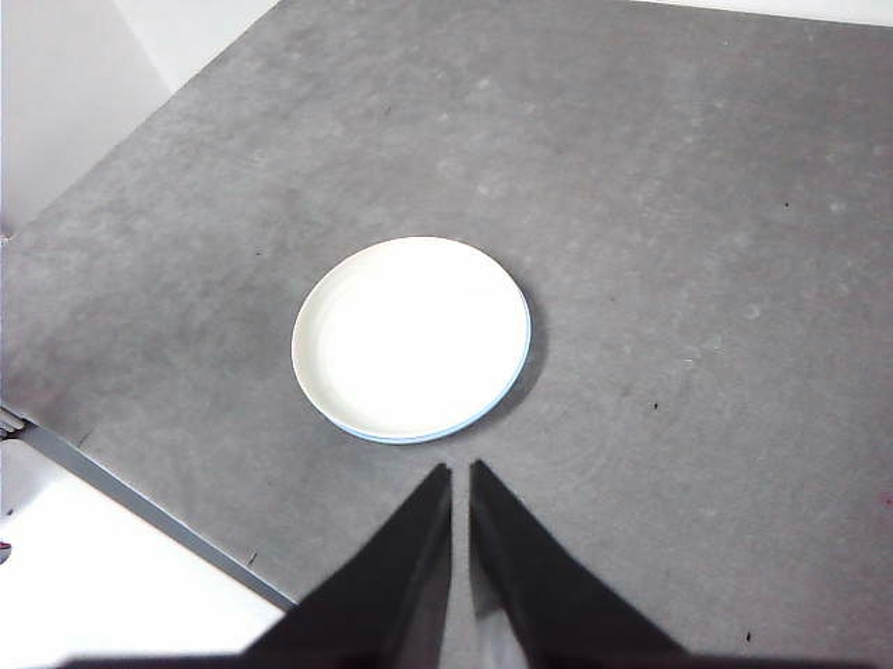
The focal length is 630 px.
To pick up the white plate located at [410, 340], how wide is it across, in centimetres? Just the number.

19.7

